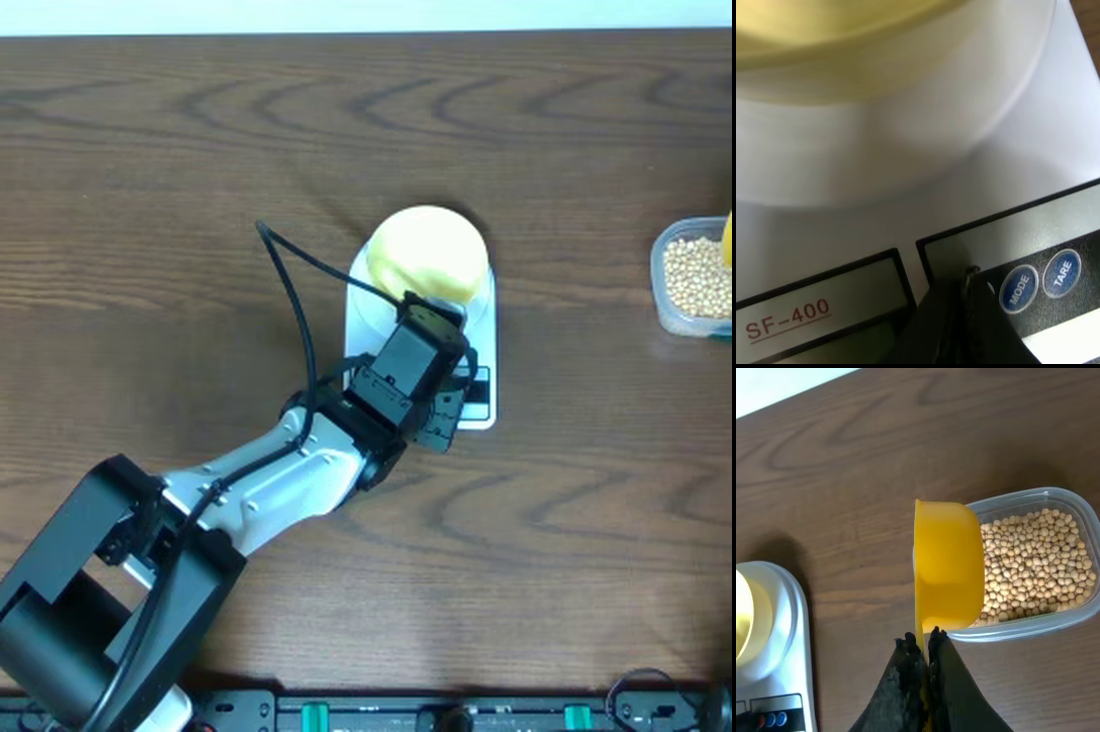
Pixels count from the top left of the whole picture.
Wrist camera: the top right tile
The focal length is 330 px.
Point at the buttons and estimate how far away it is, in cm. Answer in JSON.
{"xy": [1063, 273], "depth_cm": 10.1}
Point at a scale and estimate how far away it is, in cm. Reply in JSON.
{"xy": [1086, 111], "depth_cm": 10.5}
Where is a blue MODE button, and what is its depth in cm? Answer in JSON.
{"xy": [1019, 289], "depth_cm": 9.9}
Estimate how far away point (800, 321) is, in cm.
9.1
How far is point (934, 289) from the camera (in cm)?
8.4
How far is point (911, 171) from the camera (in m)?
0.09
